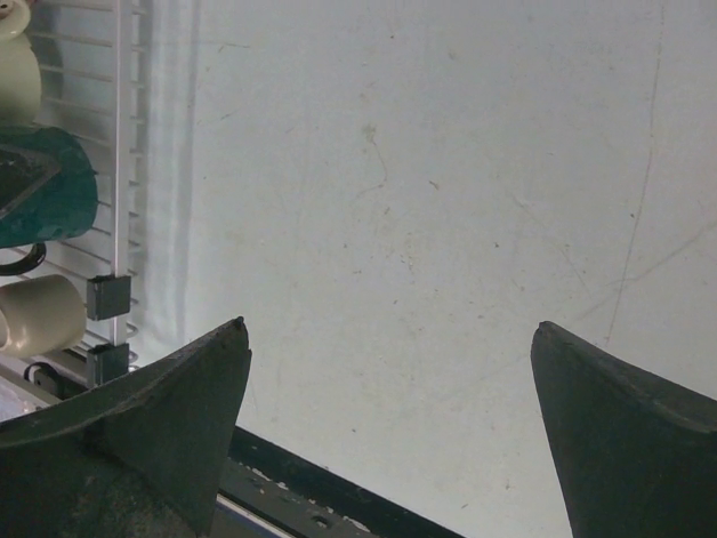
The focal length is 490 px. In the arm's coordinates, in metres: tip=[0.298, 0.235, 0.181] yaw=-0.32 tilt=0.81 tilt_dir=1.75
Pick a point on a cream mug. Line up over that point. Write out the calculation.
Cream mug: at (5, 29)
Spot straight below the gripper: (515, 252)
Offset right in the picture ≈ -0.363 m
Offset up in the picture ≈ 0.149 m
Picture right, in the arm's axes = (cos(yaw), sin(yaw)) = (cos(-0.32), sin(-0.32)) = (0.949, -0.315)
Picture up, in the arm's axes = (-sin(yaw), cos(yaw)) = (0.315, 0.949)
Move = offset right * picture right + offset up * picture up = -0.363 * (0.949, -0.315) + 0.149 * (0.315, 0.949) = (-0.298, 0.256) m
Goal = tip + move = (0.298, 0.235) + (-0.298, 0.256) = (0.000, 0.491) m
Length of the move = sqrt((-0.298)^2 + 0.256^2) = 0.393 m
Lined up before moving (within 0.02 m)? 0.393 >= 0.02, so no
